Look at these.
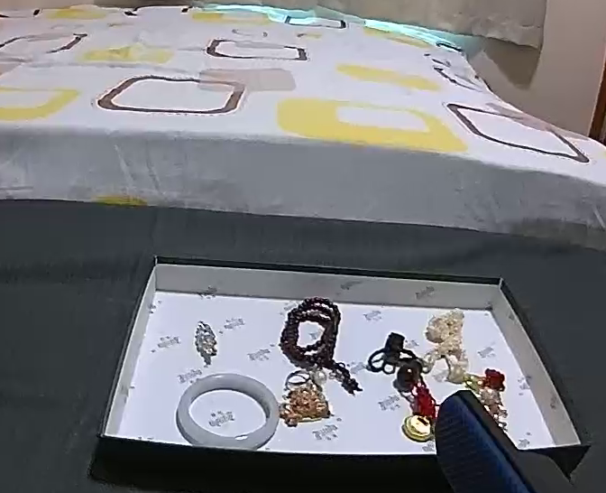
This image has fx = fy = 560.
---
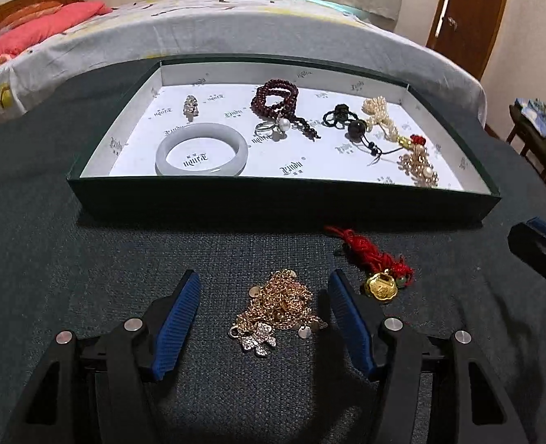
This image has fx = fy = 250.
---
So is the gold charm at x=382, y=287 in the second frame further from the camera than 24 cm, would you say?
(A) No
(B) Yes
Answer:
A
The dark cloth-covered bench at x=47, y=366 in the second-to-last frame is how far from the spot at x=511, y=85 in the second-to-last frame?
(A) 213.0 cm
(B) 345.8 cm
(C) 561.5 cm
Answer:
A
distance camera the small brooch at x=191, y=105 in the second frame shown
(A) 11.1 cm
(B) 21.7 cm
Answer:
B
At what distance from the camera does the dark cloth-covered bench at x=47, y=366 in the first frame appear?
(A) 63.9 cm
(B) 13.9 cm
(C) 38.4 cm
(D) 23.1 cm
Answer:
C
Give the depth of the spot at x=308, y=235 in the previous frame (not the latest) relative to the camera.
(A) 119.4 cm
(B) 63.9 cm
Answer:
B
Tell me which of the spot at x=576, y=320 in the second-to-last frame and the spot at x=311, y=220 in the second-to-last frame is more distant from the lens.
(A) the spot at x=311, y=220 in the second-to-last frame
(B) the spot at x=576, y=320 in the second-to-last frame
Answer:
A
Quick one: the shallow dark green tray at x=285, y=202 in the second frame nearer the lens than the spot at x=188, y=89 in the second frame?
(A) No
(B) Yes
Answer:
B
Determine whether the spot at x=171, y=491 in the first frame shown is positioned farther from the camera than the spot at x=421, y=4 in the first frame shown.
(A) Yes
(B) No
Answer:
B
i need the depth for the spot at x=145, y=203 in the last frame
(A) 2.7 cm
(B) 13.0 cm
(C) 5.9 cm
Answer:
B
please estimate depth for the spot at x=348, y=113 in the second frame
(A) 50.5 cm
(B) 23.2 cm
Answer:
B
